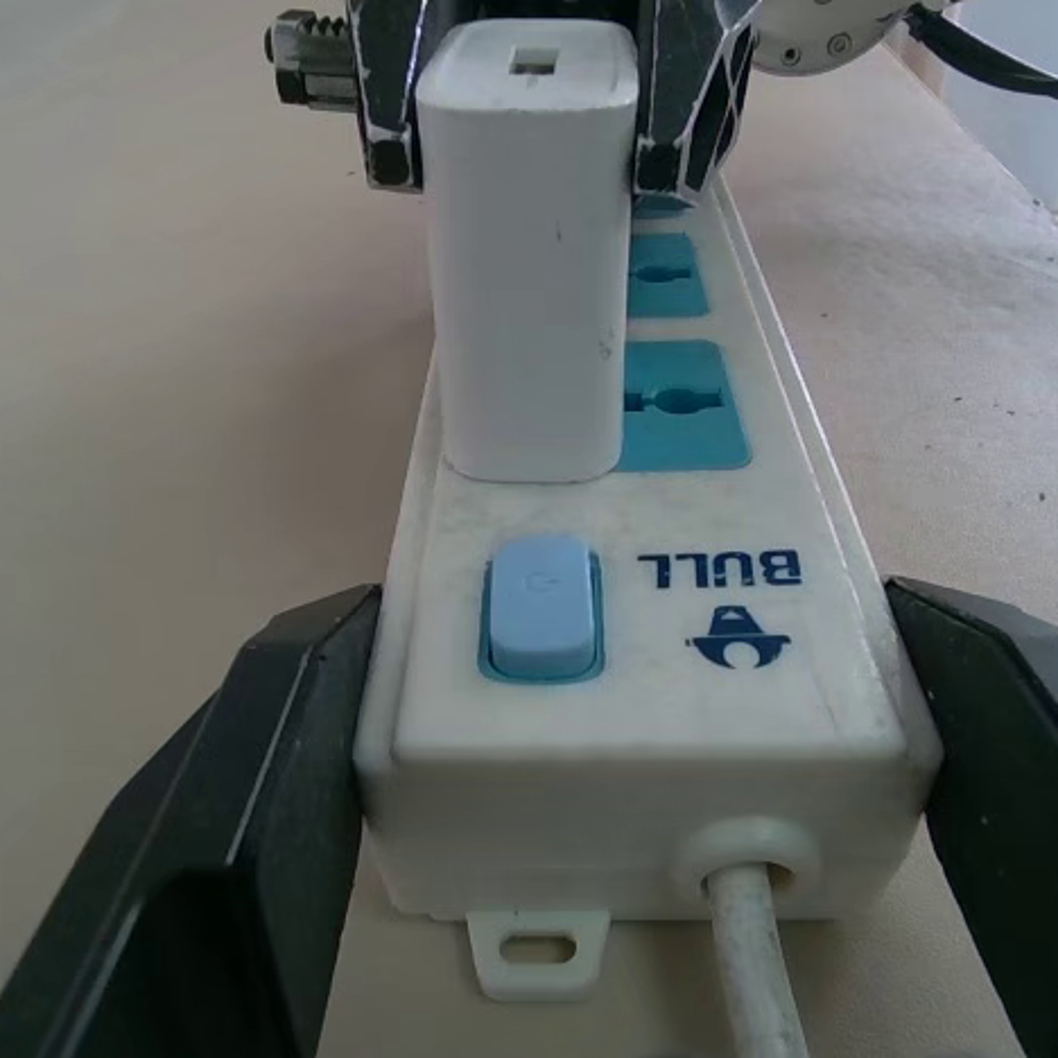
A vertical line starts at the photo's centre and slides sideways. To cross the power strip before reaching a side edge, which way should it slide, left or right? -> right
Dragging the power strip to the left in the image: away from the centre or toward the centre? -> toward the centre
